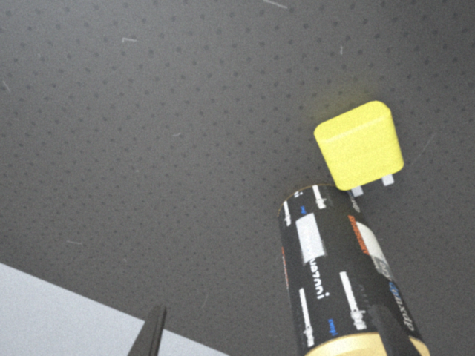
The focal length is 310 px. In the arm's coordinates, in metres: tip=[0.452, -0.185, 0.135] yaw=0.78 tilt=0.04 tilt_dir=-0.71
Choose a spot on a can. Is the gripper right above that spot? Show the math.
Can: at (337, 276)
Where the gripper would land: (254, 145)
Error right in the image ≈ 0.043 m
Error up in the image ≈ -0.034 m
Image right, in the arm's axes = (cos(yaw), sin(yaw)) = (cos(0.78), sin(0.78)) = (0.711, 0.703)
Image up, in the arm's axes = (-sin(yaw), cos(yaw)) = (-0.703, 0.711)
Move = error right * image right + error up * image up = 0.043 * (0.711, 0.703) + (-0.034) * (-0.703, 0.711) = (0.054, 0.006) m
Goal = tip + move = (0.452, -0.185) + (0.054, 0.006) = (0.506, -0.179) m
Length of the move = sqrt(0.054^2 + 0.006^2) = 0.054 m
Lined up (within 0.02 m)? 0.054 >= 0.02, so no
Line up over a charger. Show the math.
Charger: at (361, 147)
Where the gripper would land: (254, 145)
Error right in the image ≈ 0.064 m
Error up in the image ≈ 0.012 m
Image right, in the arm's axes = (cos(yaw), sin(yaw)) = (cos(0.78), sin(0.78)) = (0.711, 0.703)
Image up, in the arm's axes = (-sin(yaw), cos(yaw)) = (-0.703, 0.711)
Move = error right * image right + error up * image up = 0.064 * (0.711, 0.703) + 0.012 * (-0.703, 0.711) = (0.037, 0.054) m
Goal = tip + move = (0.452, -0.185) + (0.037, 0.054) = (0.489, -0.131) m
Length of the move = sqrt(0.037^2 + 0.054^2) = 0.065 m
Lined up before moving (within 0.02 m)? 0.065 >= 0.02, so no
